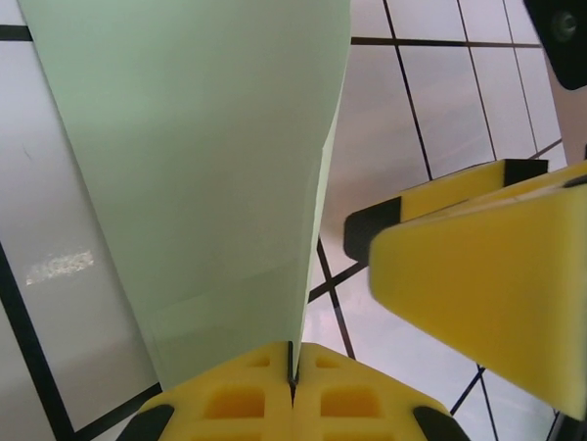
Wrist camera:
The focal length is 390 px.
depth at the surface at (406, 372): 18.6cm
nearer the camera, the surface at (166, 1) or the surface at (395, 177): The surface at (166, 1)
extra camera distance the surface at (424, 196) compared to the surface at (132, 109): 2.6cm
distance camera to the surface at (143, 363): 10.6cm
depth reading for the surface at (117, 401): 10.1cm
